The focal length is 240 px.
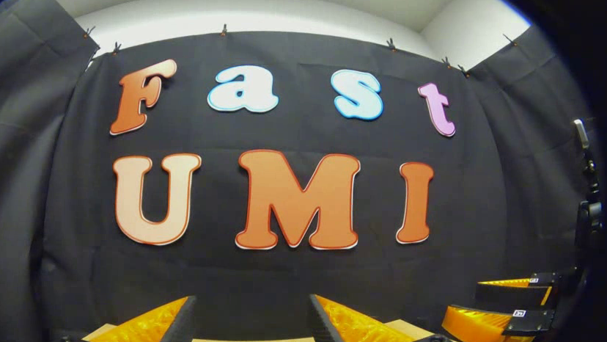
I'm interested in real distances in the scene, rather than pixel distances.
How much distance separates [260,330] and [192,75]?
991 millimetres

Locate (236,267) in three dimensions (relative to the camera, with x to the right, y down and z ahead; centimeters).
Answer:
(-17.3, 29.5, 56.2)

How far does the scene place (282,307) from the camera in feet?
1.884

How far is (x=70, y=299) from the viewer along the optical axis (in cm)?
34.2

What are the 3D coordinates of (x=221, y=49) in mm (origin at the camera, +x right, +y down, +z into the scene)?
(-282, -553, 767)

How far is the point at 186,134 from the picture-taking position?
0.615m

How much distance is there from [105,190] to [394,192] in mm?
911

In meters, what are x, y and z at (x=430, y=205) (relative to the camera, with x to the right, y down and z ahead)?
(0.454, 0.116, 0.730)

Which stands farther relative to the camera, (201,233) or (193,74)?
(193,74)

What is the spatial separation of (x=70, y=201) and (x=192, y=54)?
758 mm

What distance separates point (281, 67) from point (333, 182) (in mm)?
497

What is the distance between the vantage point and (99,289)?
432 millimetres

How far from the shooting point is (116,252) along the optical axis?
1.581 feet

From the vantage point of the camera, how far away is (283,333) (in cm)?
56.4

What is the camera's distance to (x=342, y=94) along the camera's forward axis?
2.554 feet

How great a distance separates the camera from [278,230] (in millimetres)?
604

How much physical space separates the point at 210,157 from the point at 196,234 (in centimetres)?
24.2

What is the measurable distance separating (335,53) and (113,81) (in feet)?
3.042

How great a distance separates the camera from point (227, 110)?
661 mm

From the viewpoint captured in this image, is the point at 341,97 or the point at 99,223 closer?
the point at 99,223

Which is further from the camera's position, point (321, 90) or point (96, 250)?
point (321, 90)
